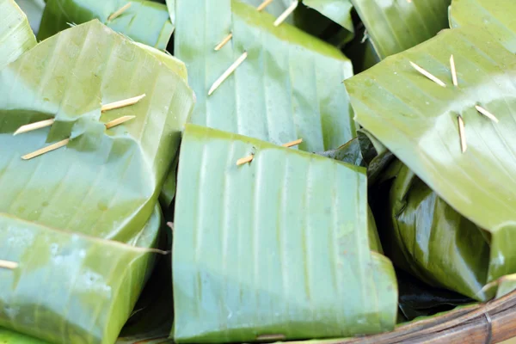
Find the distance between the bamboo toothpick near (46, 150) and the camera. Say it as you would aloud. Thirteen inches.
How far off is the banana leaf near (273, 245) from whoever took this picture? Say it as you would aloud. Twelve inches.
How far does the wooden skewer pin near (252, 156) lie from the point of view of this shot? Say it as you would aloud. Thirteen inches.
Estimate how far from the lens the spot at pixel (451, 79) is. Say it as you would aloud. Thirteen inches.
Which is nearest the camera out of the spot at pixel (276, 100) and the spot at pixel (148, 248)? The spot at pixel (148, 248).
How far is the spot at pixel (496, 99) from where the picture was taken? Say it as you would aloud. Thirteen inches.
